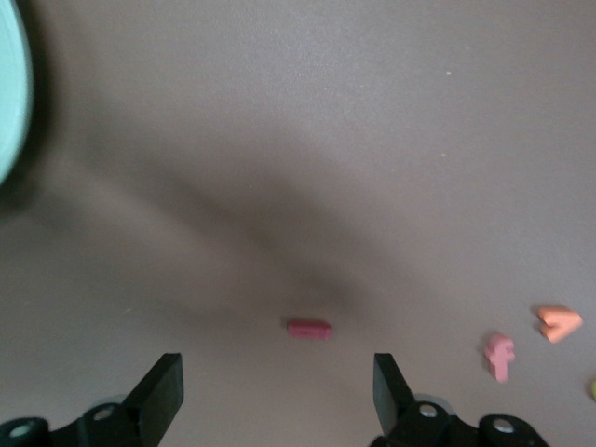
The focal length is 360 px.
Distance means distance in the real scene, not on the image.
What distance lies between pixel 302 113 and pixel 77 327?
20.4 cm

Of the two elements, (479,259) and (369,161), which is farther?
(479,259)

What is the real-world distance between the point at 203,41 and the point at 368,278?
0.171 m

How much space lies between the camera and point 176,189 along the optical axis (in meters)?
0.216

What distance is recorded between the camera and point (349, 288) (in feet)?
0.781

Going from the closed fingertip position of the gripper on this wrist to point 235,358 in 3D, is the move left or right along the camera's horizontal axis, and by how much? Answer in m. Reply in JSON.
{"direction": "left", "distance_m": 0.036}

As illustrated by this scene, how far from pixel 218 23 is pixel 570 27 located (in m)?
0.192

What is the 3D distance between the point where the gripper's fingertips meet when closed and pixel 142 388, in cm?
6.1

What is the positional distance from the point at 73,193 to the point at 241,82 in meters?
0.120

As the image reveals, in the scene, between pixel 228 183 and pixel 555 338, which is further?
pixel 555 338

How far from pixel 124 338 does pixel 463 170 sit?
0.808ft

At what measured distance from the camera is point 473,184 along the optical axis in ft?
0.724

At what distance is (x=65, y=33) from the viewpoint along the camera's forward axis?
0.623 feet

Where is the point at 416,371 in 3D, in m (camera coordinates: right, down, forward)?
(0.083, 0.103, 0.259)

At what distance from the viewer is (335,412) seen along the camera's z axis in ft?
0.876

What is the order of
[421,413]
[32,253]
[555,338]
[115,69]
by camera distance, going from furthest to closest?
1. [555,338]
2. [32,253]
3. [115,69]
4. [421,413]

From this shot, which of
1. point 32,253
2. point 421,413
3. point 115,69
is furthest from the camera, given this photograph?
point 32,253

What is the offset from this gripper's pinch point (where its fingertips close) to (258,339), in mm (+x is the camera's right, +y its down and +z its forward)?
(-19, 14, 83)

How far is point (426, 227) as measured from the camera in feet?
0.747

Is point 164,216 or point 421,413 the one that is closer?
point 421,413

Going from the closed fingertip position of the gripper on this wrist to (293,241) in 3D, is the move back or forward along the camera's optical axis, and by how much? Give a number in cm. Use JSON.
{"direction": "forward", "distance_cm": 6.3}

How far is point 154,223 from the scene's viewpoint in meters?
0.221

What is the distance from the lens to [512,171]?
0.219 metres

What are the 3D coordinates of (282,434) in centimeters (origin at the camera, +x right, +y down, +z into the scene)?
(-1.4, 15.7, 27.2)

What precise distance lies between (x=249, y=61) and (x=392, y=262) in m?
0.148

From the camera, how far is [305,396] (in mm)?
262

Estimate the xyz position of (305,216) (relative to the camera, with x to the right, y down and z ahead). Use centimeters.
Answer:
(0.3, -0.7, 22.3)
